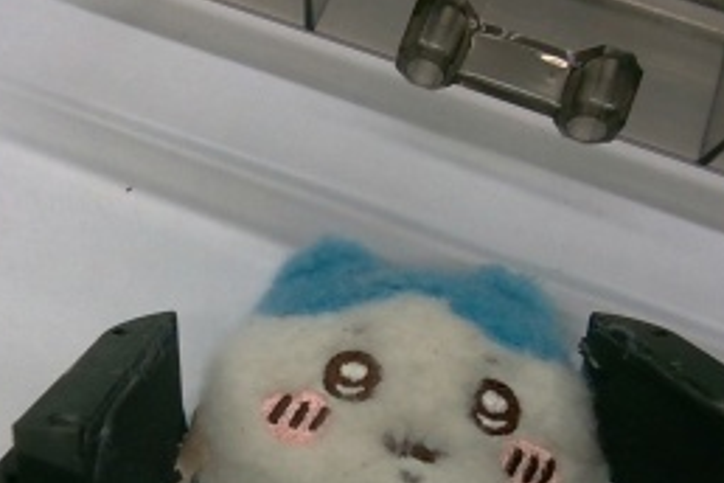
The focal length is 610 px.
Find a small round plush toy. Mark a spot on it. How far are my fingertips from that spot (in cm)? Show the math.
Where the fingertips would meet: pixel (375, 361), depth ≈ 11.2 cm
Small round plush toy: pixel (405, 475), depth ≈ 7.9 cm
Ahead = object depth - fingertip depth = 7.9 - 11.2 = -3.3 cm
Right of the fingertips ≈ 0.1 cm
Down from the fingertips ≈ 1.2 cm
Straight-line distance = √(ahead² + right² + down²) = √((-3.3)² + 0.1² + 1.2²) = 3.5 cm
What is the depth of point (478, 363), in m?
0.084
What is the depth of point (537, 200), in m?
0.135
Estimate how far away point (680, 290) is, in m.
0.129
